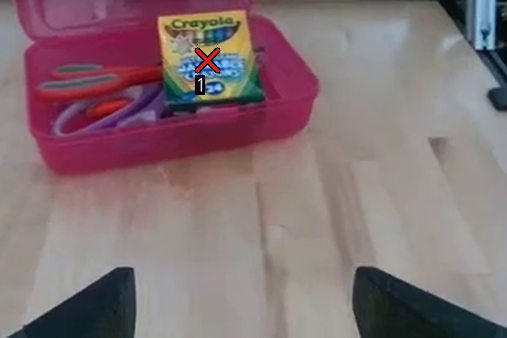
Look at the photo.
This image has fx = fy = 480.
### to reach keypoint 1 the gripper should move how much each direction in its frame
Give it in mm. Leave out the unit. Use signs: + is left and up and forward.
[9, 35, 284]

